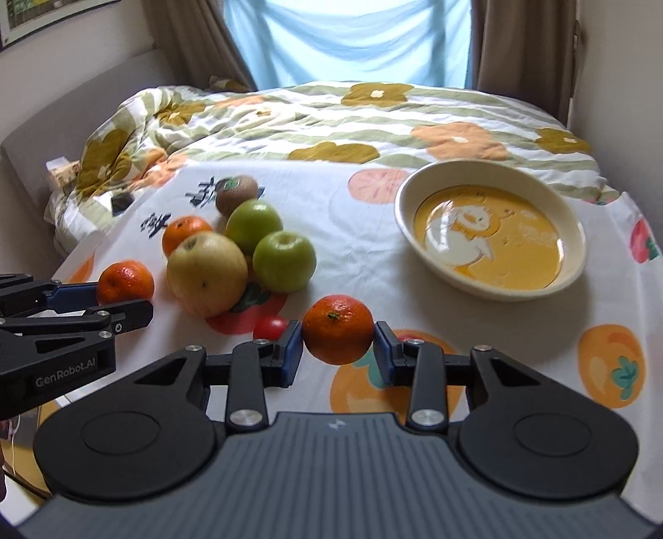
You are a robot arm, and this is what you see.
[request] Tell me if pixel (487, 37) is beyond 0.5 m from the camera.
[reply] Yes
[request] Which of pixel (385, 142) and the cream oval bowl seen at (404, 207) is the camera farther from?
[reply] Pixel (385, 142)
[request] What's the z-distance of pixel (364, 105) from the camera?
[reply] 1.033 m
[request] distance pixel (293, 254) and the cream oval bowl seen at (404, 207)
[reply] 0.115 m
